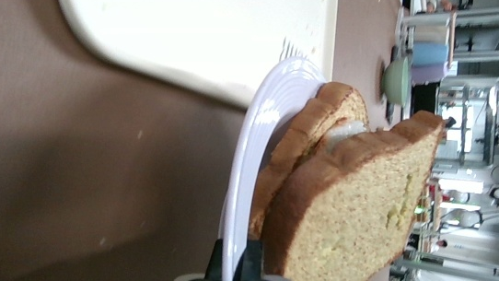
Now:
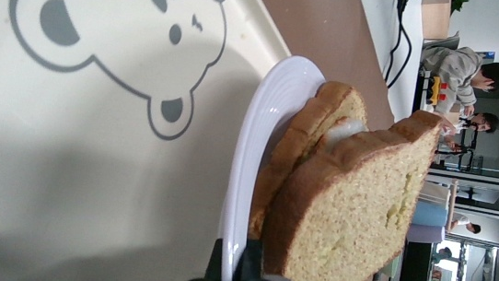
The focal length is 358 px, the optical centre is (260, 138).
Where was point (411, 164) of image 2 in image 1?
moved
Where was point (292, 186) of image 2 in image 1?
moved
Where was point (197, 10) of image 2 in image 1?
out of view
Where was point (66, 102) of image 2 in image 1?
out of view
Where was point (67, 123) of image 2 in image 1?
out of view
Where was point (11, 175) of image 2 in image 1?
out of view
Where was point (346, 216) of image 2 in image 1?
moved
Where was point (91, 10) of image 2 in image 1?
out of view
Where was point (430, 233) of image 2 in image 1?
[434, 75]
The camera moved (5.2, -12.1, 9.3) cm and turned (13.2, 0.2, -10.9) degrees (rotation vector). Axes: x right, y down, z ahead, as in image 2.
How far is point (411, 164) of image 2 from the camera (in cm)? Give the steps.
Same point in image 1: it moved, so can't triangulate
Depth by eye ≈ 21.0 cm
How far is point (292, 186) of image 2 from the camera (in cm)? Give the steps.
Same point in image 1: it moved, so can't triangulate
Depth by eye ≈ 16.3 cm
